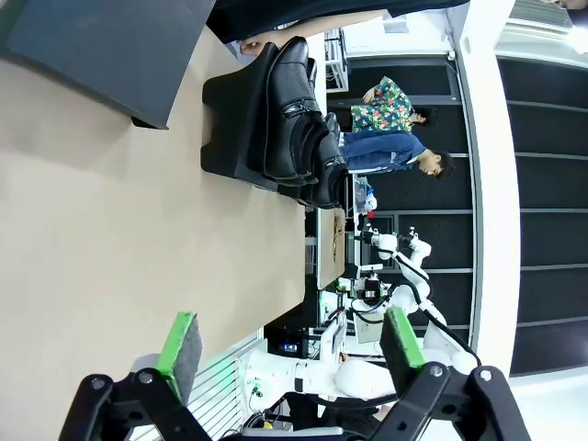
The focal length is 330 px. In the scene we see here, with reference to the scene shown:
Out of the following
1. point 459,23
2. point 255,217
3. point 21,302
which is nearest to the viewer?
point 21,302

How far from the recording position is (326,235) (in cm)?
220.8

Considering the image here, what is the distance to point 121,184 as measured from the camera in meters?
0.353

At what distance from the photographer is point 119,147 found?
0.346 meters

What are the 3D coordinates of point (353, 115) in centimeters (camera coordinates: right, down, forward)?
(55.8, -103.4, 297.9)

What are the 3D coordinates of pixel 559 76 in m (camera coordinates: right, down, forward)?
(4.077, -2.281, 3.541)

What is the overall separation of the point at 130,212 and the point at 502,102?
5.112m

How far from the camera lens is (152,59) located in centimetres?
28.6

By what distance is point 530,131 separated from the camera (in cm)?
379.9

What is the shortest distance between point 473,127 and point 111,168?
16.140ft

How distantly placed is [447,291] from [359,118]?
9.867 feet

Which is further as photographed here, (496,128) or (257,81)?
(496,128)

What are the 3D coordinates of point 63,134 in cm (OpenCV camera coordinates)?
(-22.6, -9.0, 26.5)

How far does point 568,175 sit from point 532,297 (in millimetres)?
1871

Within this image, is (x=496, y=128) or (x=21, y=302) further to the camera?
(x=496, y=128)

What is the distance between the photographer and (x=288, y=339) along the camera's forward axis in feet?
9.329

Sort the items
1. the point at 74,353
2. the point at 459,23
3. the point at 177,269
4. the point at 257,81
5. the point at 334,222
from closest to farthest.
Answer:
the point at 74,353 < the point at 177,269 < the point at 257,81 < the point at 334,222 < the point at 459,23

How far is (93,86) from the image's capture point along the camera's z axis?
0.229m

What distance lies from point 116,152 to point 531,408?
548.5cm

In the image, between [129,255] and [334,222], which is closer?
[129,255]

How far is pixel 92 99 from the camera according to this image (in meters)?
0.295

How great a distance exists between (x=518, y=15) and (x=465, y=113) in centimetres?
188.1

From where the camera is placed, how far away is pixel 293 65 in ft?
1.755
